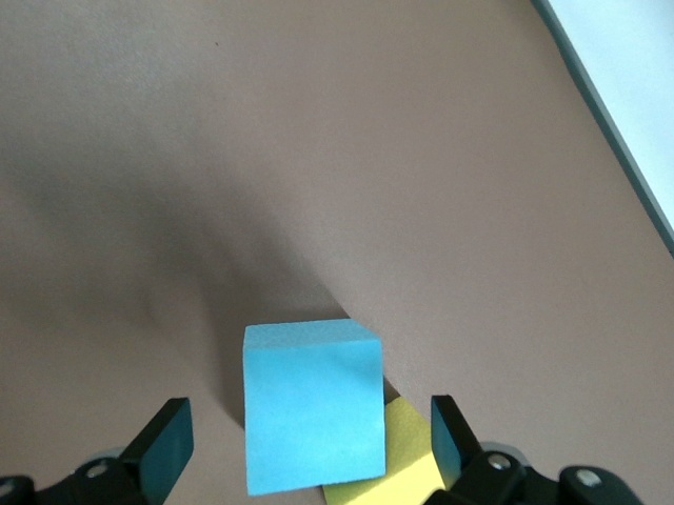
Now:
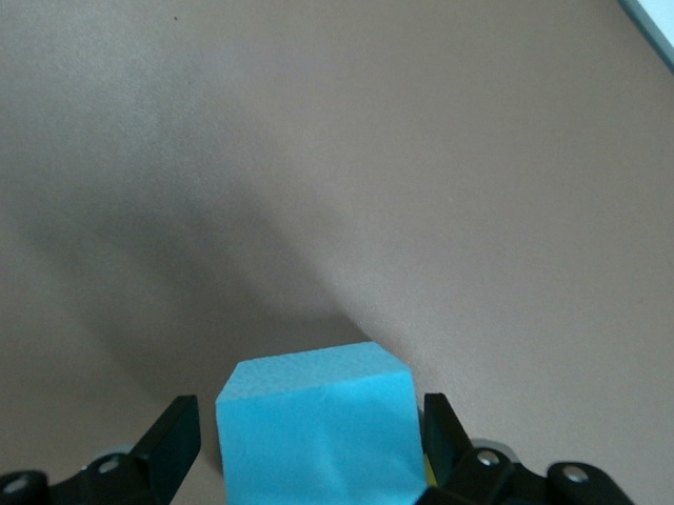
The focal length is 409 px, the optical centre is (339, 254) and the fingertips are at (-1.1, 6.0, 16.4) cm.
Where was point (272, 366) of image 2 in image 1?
[275, 330]
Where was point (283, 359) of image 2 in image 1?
[282, 326]
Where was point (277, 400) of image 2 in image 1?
[286, 352]
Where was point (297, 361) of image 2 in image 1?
[294, 328]
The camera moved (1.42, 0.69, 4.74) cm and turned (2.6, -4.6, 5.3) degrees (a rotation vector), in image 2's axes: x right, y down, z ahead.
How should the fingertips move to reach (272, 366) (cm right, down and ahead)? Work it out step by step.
In image 1: (275, 330)
Lens distortion: small
Corrected for the turn = (275, 330) rotated by (-2.6, 4.6, -5.3) degrees = (316, 353)
Shift in x = 316 − 272 = 44 px
Pixels from centre = 316 − 339 = -23 px
Depth = (focal length × move right − pixels from centre × move ahead) / shift = (409 × 1.42 − (-23) × 4.74) / 44 = (580.78 − (-109.02)) / 44 = 689.8 / 44 = 15.7 cm
Right of the camera = (x − centre x) × depth / focal length = (272 − 339) × 15.7 / 409 = -2.6 cm
Down from the camera = (y − centre y) × depth / focal length = (366 − 254) × 15.7 / 409 = 4.3 cm
Offset = (right, down, depth) − fingertips = (-2.6, 4.3, 15.7) − (-1.1, 6.0, 16.4) = (-1.5, -1.7, -0.7) cm
Would the fingertips close on that exact spot? maybe
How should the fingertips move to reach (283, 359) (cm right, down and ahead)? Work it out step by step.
In image 1: (282, 326)
Lens distortion: small
Corrected for the turn = (282, 326) rotated by (-2.6, 4.6, -5.3) degrees = (323, 348)
Shift in x = 323 − 283 = 40 px
Pixels from centre = 323 − 339 = -16 px
Depth = (focal length × move right − pixels from centre × move ahead) / shift = (409 × 1.42 − (-16) × 4.74) / 40 = (580.78 − (-75.84)) / 40 = 656.62 / 40 = 16.4 cm
Right of the camera = (x − centre x) × depth / focal length = (283 − 339) × 16.4 / 409 = -2.2 cm
Down from the camera = (y − centre y) × depth / focal length = (359 − 254) × 16.4 / 409 = 4.2 cm
Offset = (right, down, depth) − fingertips = (-2.2, 4.2, 16.4) − (-1.1, 6.0, 16.4) = (-1.1, -1.8, 0.0) cm
Would the fingertips close on that exact spot? maybe
